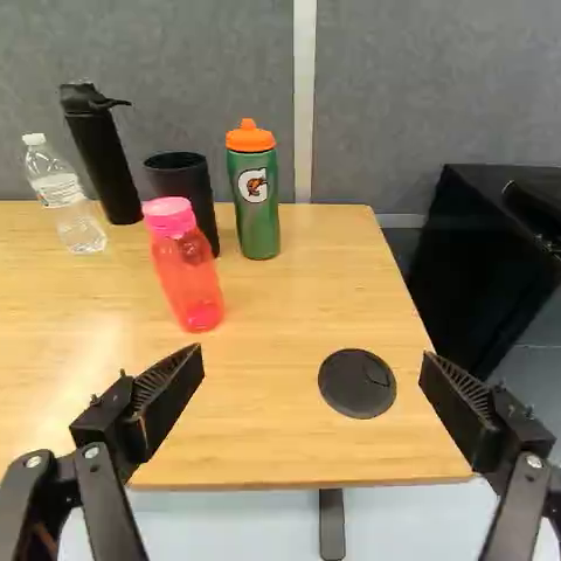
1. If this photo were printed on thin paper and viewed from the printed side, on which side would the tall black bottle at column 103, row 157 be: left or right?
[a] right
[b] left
b
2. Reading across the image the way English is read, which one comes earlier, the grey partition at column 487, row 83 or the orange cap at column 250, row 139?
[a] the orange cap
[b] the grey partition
a
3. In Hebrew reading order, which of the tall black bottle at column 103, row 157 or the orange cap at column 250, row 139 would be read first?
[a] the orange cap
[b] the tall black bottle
a
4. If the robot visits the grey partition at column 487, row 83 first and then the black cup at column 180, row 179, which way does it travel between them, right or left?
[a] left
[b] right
a
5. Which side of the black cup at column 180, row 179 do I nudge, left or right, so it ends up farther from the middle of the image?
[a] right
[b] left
a
